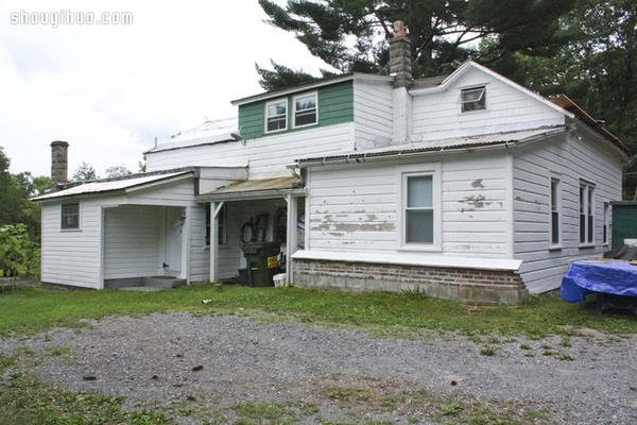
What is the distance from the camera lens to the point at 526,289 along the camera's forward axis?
993 cm

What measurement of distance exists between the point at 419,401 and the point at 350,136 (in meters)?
10.6

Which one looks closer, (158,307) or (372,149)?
(158,307)

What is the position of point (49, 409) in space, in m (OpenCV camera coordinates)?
(-2.38, 1.74, 4.65)

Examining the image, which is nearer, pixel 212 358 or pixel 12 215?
pixel 212 358

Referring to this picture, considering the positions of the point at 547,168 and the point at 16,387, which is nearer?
the point at 16,387

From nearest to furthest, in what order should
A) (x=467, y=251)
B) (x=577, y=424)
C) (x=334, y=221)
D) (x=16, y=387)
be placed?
(x=577, y=424)
(x=16, y=387)
(x=467, y=251)
(x=334, y=221)

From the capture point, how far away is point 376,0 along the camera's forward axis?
23.2m

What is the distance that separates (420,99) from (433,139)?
164 centimetres

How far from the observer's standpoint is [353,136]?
14680mm

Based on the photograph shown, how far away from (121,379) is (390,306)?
5.64m

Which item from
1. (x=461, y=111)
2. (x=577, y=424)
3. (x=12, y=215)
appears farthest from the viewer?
(x=12, y=215)

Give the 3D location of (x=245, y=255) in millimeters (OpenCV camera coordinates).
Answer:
(-1987, 1175, 14406)

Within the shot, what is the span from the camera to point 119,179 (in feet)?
59.0

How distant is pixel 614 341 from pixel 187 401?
5809 mm

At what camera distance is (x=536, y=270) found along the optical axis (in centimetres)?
1084

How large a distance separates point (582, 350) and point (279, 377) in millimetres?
3988

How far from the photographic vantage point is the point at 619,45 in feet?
95.4

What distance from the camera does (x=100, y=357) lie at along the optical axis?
6.55 meters

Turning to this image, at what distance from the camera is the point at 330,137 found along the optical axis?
15109 mm

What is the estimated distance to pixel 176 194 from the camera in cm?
1506

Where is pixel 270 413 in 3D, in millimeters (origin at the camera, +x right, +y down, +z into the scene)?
(-412, 1714, 4492)

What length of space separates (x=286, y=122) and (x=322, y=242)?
513 cm
